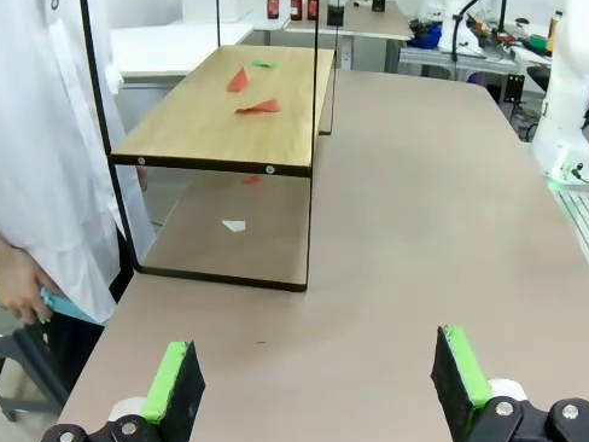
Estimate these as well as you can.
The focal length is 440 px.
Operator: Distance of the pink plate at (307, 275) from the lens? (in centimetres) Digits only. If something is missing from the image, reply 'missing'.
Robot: missing
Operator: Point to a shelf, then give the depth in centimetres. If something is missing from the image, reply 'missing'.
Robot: (216, 122), 46.3 centimeters
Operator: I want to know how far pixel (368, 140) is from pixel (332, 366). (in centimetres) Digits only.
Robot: 48.6
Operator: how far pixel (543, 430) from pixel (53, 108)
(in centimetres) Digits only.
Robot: 64.3
